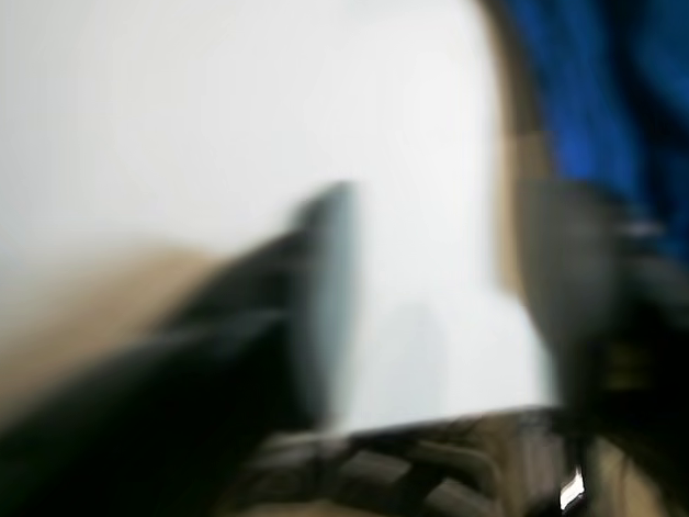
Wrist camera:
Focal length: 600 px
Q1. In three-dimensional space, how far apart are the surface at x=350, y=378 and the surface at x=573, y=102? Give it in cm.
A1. ~9.9 cm

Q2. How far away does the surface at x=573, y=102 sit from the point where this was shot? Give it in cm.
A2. ~15.7 cm

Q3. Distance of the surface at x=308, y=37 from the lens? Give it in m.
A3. ~0.174 m

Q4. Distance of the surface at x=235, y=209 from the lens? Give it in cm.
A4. ~17.3 cm

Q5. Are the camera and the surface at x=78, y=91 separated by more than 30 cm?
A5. no

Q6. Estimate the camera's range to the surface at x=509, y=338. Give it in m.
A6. ~0.169 m

